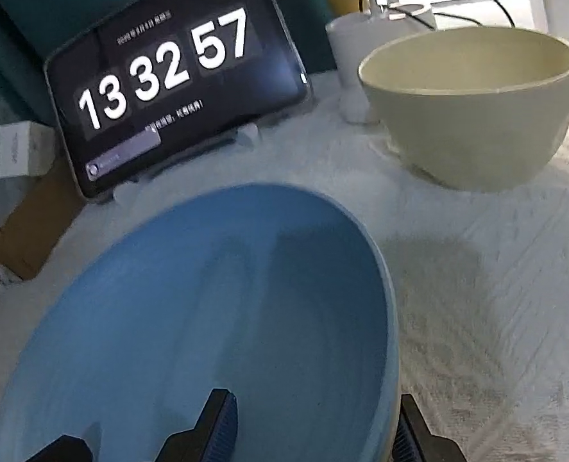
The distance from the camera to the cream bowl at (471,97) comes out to 138 millimeters.
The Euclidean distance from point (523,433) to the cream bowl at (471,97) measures 125 millimeters.
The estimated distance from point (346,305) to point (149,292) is 112 millimeters.
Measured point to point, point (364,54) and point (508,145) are 176 millimeters apart.
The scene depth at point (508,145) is 153 millimeters.
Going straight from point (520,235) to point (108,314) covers 209 millimeters.
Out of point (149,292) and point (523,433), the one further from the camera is point (149,292).
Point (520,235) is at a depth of 157 millimeters.
